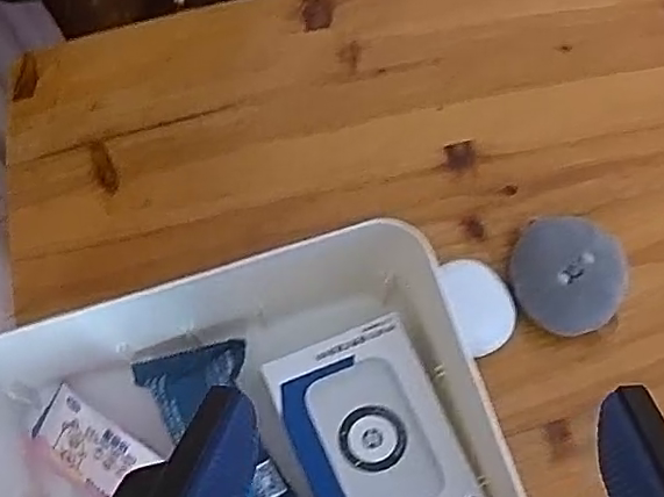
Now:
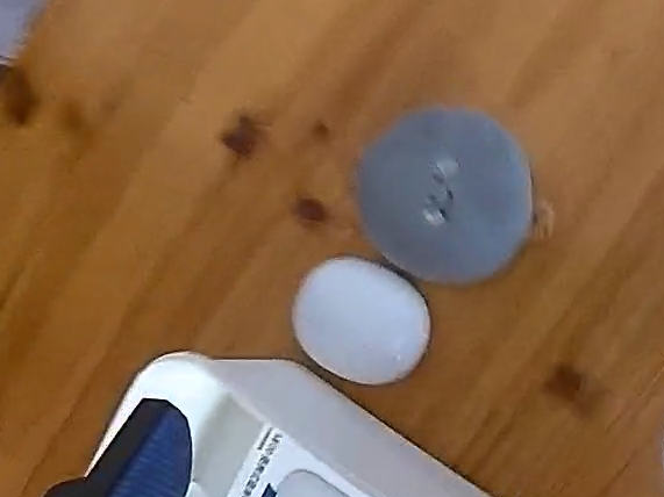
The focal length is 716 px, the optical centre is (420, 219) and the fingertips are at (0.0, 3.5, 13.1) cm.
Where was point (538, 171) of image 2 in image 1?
[627, 300]
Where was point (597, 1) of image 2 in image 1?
out of view
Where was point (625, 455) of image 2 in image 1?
[576, 493]
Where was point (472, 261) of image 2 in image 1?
[562, 320]
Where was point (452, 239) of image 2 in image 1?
[562, 299]
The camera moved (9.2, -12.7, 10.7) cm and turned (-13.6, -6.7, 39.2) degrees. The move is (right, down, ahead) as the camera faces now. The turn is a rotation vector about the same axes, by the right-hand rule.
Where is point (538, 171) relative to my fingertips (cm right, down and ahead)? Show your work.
Match in image 1: (627, 300)
Lens distortion: small
Corrected for the turn = (627, 300) rotated by (13.6, 6.7, -39.2) degrees = (668, -47)
Parallax in y = -47 - 171 = -218 px
Pixels from centre = -47 - 219 = -266 px
Depth = (focal length * move down - pixels from centre * move ahead) / parallax = (716 * (-12.7) - (-266) * 10.7) / (-218) = (-9093.2 - (-2846.2)) / (-218) = -6247 / (-218) = 28.7 cm
Right of the camera = (x - centre x) * depth / focal length = (538 - 420) * 28.7 / 716 = 4.7 cm
Down from the camera = (y - centre y) * depth / focal length = (171 - 219) * 28.7 / 716 = -1.9 cm
From the fingertips = (right, down, depth) - fingertips = (4.7, -1.9, 28.7) - (0.0, 3.5, 13.1) = (4.7, -5.4, 15.6) cm
Between the fingers? no
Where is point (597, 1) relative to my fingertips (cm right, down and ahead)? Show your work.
Match in image 1: out of view, so can't triangulate
Depth by eye ~ 29.4 cm
Right of the camera ~ 7.7 cm
Down from the camera ~ -9.5 cm
From the fingertips = (right, down, depth) - fingertips = (7.7, -9.5, 29.4) - (0.0, 3.5, 13.1) = (7.7, -13.0, 16.3) cm
Between the fingers? no
